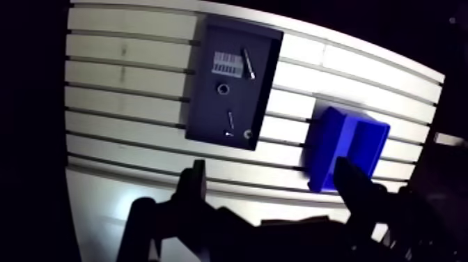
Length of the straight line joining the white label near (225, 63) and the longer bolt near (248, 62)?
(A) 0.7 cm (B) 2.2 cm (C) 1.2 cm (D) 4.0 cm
(D)
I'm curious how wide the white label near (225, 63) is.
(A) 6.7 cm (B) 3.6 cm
(B)
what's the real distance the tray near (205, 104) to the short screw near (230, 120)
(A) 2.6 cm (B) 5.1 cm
(B)
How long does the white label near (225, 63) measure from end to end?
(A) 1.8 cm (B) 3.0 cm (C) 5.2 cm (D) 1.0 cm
(C)
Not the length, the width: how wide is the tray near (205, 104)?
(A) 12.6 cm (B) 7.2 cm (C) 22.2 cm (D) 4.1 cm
(A)
